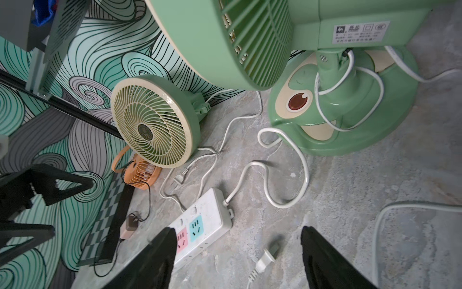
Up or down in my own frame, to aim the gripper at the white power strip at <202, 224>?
Down.
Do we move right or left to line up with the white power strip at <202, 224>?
Left.
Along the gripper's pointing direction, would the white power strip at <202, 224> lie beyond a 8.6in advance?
No.
